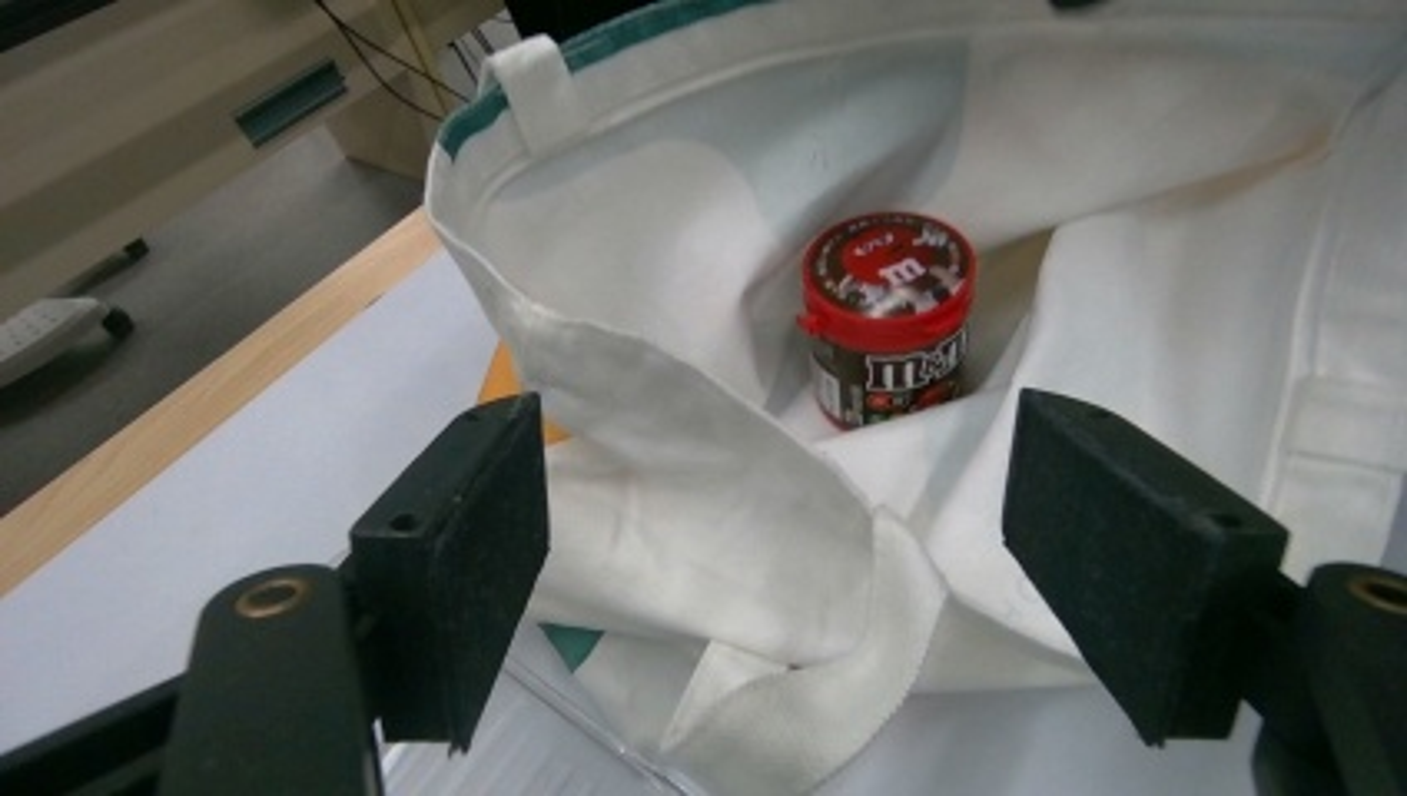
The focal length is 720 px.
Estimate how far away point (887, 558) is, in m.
0.167
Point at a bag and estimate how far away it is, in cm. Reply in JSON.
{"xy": [1149, 144], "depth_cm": 27.8}
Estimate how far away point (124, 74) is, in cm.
111.7
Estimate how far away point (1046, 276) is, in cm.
28.8
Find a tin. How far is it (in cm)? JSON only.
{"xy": [890, 260], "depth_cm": 26.8}
